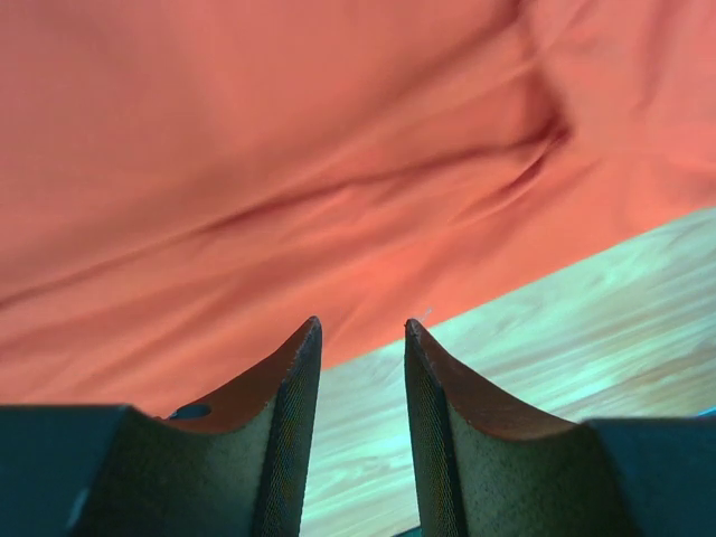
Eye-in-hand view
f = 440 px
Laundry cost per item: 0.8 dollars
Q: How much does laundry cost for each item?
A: Laundry costs 0.8 dollars per item.
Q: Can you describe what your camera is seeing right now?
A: A wrinkled orange cloth is spread over a pale wood-grain surface, with the two dark jaws of my gripper in front of it.
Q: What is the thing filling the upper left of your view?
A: An orange piece of fabric
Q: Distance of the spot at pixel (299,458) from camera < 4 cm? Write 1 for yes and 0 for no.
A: 0
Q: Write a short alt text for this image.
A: Gripper above creased orange fabric
